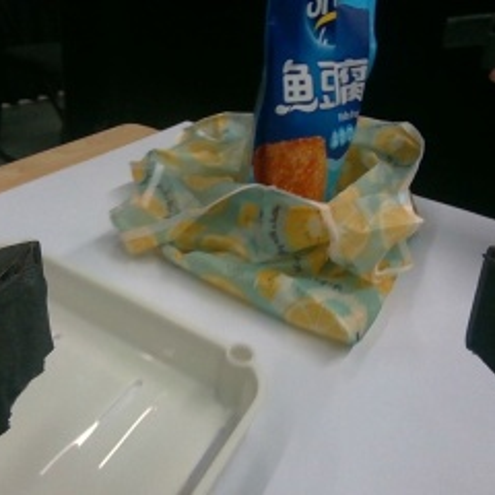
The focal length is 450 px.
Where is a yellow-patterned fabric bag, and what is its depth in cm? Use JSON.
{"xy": [306, 256], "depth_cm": 34.6}
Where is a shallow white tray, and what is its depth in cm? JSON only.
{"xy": [130, 419], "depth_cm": 24.2}
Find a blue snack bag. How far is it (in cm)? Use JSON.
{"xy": [320, 46], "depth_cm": 33.7}
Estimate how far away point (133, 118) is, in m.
1.543
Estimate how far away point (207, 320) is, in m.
0.318
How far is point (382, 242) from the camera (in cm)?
30.6
